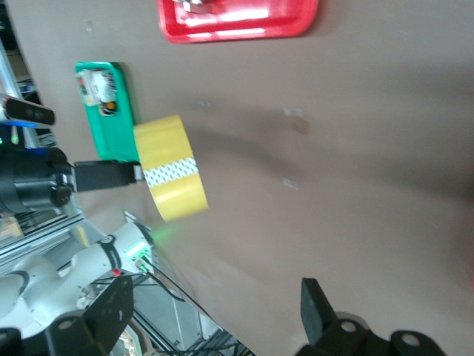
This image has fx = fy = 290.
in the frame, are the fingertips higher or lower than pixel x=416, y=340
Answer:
In the frame, the fingertips appear higher than pixel x=416, y=340.
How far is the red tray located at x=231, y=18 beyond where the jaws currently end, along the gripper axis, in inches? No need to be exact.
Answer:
About 14 in, forward only.
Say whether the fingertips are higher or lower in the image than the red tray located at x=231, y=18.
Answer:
The fingertips are lower in the image.
